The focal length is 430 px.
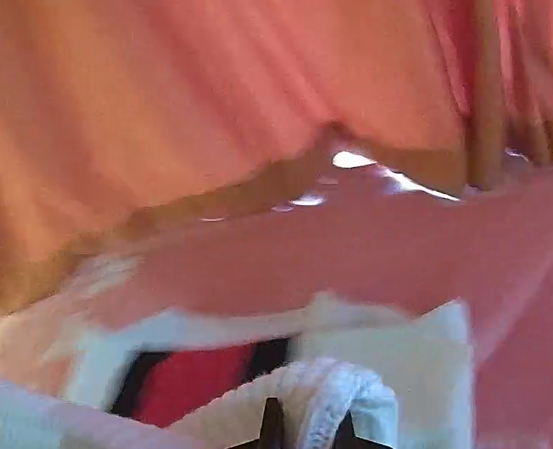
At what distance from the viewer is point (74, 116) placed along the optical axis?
52.4 cm

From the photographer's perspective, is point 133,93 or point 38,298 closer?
point 133,93

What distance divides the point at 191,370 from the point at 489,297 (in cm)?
29.2

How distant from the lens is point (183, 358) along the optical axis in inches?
15.27

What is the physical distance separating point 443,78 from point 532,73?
0.400ft

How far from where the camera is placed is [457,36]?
1.307 ft

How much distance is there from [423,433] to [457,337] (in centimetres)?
8.3

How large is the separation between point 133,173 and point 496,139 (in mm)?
483

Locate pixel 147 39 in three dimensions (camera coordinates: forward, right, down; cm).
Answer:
(45.7, -15.2, -22.2)

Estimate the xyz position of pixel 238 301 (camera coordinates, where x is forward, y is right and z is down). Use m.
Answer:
(0.501, -0.046, 0.091)

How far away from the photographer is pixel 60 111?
51.5 cm

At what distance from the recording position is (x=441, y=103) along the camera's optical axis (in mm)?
434

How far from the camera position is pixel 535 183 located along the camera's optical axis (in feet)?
1.56

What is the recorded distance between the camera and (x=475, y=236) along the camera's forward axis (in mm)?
445

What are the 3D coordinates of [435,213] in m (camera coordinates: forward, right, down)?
(0.500, 0.193, -0.017)

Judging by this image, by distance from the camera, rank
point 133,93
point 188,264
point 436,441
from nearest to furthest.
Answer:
point 436,441 < point 133,93 < point 188,264

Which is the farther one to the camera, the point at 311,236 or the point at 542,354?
the point at 311,236

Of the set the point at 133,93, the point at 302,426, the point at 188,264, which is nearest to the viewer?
the point at 302,426

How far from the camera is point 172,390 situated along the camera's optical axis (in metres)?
0.36

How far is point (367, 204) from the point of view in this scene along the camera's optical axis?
0.56 meters

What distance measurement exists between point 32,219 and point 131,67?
0.31m

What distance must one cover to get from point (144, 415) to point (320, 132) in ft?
1.37

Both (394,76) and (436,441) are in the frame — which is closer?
(436,441)
